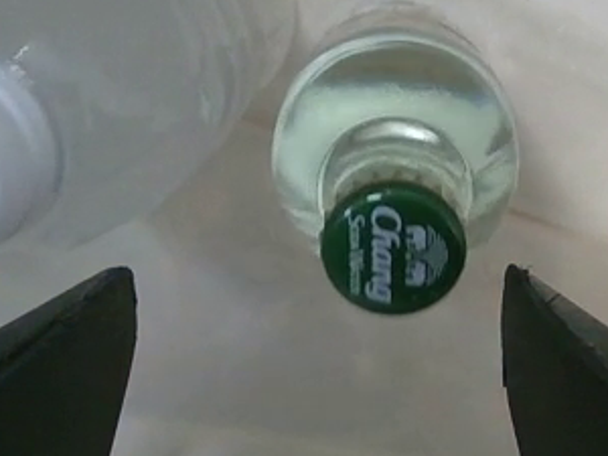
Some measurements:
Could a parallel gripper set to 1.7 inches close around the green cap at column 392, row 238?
yes
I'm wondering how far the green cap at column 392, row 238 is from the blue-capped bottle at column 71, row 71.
2.5 inches
